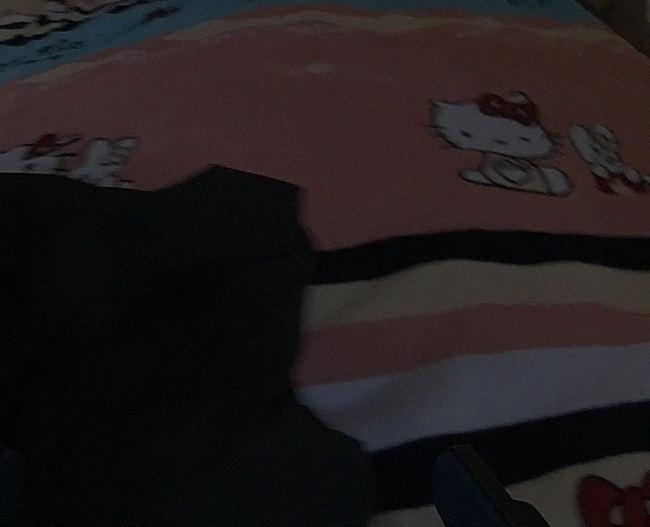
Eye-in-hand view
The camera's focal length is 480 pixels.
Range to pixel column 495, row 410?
26.4 cm
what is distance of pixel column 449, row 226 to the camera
38.5 cm
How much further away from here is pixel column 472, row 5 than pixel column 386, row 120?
26.0 cm
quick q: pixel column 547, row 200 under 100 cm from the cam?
yep
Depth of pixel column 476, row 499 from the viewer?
9.0 cm
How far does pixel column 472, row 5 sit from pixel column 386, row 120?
46.3 cm
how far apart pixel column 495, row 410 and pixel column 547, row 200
23.4 cm
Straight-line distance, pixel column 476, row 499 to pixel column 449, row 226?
31.3 cm
